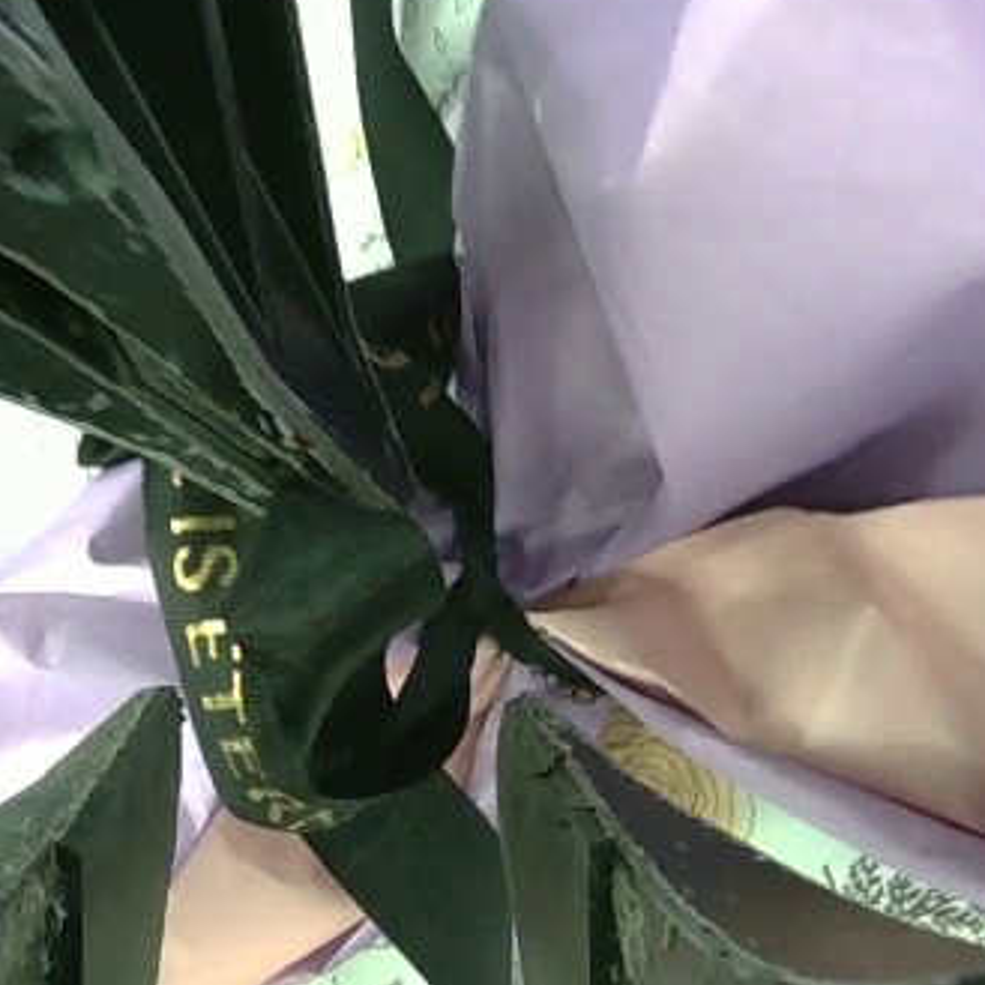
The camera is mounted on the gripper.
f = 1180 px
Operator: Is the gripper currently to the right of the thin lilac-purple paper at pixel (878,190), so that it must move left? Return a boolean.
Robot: false
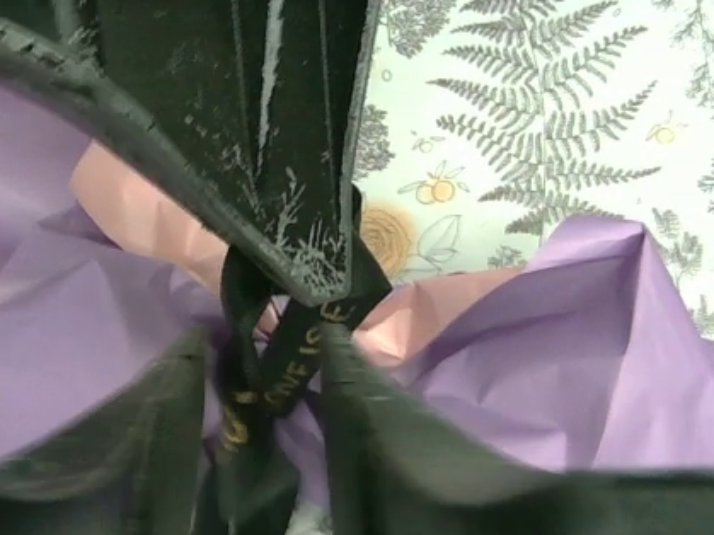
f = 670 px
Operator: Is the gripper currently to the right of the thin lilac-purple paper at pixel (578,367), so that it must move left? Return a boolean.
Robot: false
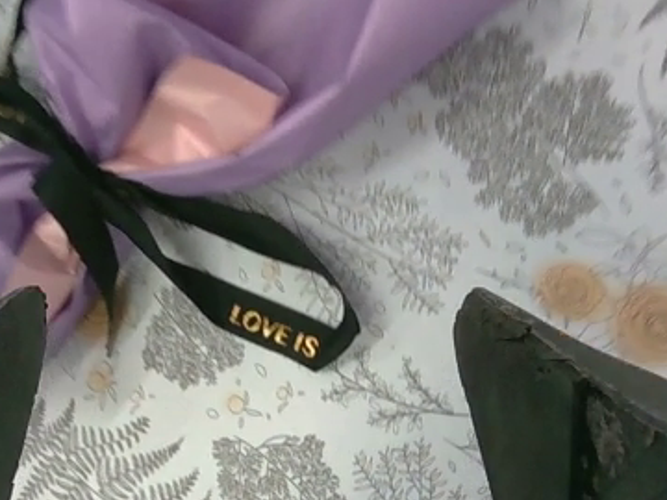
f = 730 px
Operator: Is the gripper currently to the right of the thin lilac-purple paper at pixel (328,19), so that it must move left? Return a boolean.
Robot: false
